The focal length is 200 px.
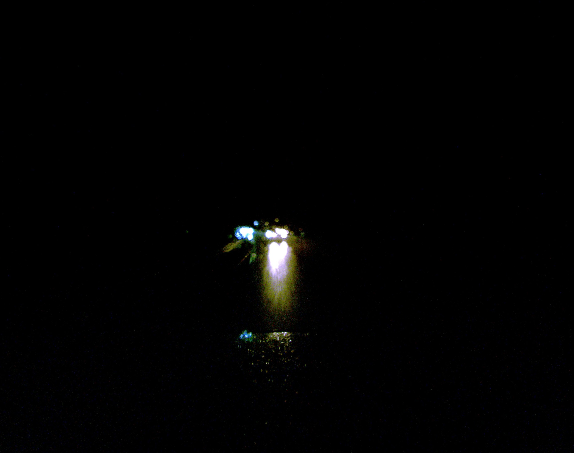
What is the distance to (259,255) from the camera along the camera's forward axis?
12.0 meters

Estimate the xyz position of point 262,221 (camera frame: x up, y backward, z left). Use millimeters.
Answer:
(2157, -59427, 7580)

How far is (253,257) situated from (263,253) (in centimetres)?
141

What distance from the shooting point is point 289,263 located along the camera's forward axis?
921 centimetres

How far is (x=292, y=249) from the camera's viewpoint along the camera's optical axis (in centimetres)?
1465

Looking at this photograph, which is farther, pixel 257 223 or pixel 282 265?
pixel 257 223

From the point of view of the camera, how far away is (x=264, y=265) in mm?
8914

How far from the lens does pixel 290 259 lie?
10.1 meters

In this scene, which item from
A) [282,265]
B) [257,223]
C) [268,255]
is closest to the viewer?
[282,265]

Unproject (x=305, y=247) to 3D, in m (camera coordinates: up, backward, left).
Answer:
(-1.45, -15.82, -1.36)

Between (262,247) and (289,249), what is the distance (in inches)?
112

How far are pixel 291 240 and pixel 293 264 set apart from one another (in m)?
13.6

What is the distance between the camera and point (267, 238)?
29.4 m

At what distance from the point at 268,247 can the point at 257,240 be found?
907 centimetres

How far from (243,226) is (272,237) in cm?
5801

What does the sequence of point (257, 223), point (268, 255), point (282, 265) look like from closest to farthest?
point (282, 265)
point (268, 255)
point (257, 223)

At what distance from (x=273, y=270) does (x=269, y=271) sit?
0.19 m

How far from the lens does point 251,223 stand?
6590 cm

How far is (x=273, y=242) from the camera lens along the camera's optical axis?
22.5 m

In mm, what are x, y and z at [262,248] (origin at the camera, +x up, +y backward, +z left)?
(-1552, -16113, 2085)

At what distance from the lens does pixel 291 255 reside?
11563 mm
